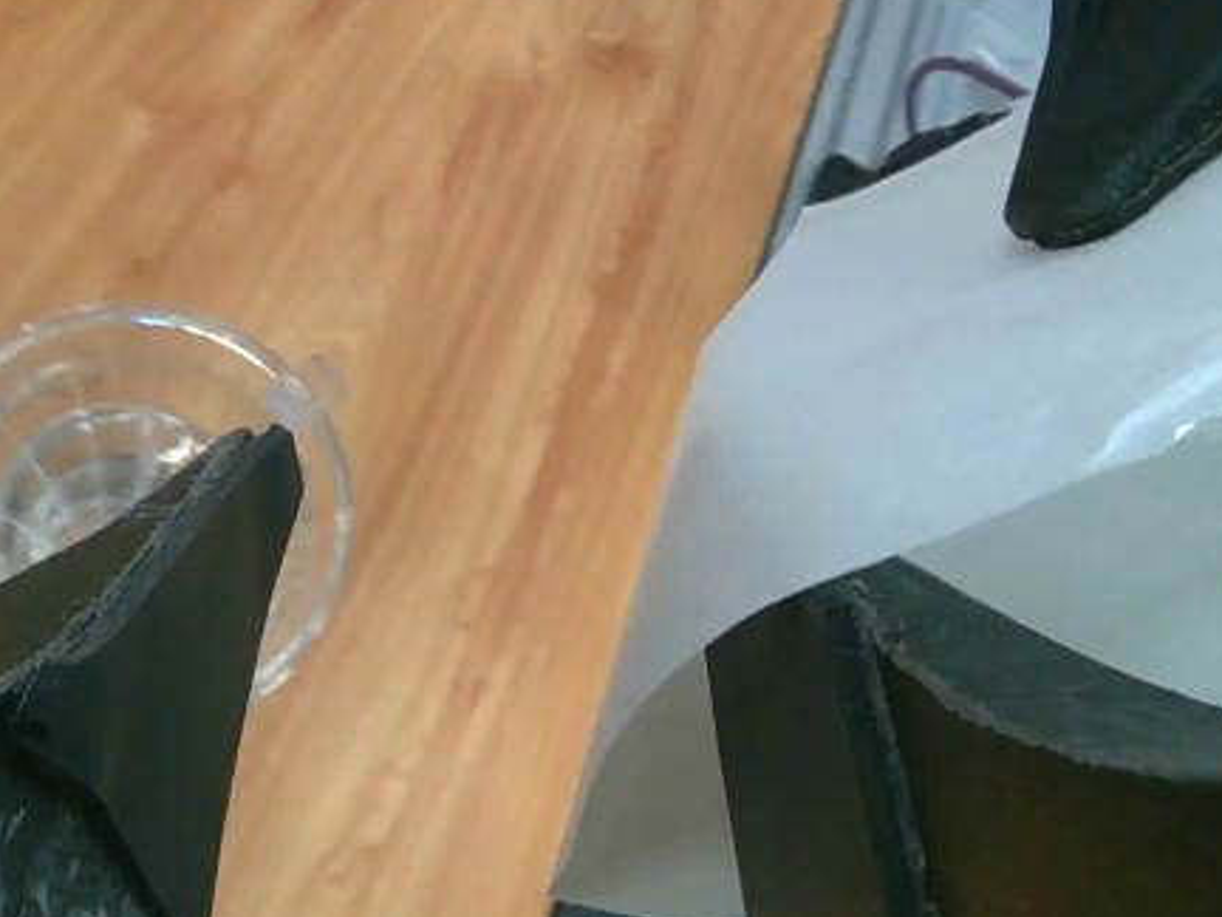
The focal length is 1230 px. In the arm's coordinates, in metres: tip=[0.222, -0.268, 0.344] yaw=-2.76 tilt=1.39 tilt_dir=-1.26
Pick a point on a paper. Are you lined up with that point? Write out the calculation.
Paper: pixel (1164, 425)
Spot straight below the gripper: (153, 777)
Offset right in the image: about 0.048 m
Offset up in the image: about -0.011 m, ignoring height (the point only appears above the landing spot because of the viewpoint)
Image right, in the arm's axes = (cos(yaw), sin(yaw)) = (cos(-2.76), sin(-2.76)) = (-0.928, -0.372)
Image up, in the arm's axes = (-sin(yaw), cos(yaw)) = (0.372, -0.928)
Move = offset right * image right + offset up * image up = 0.048 * (-0.928, -0.372) + (-0.011) * (0.372, -0.928) = (-0.049, -0.008) m
Target = tip + move = (0.222, -0.268) + (-0.049, -0.008) = (0.173, -0.276) m
Distance to move = sqrt((-0.049)^2 + (-0.008)^2) = 0.050 m
Lined up (within 0.02 m)? 0.050 >= 0.02, so no
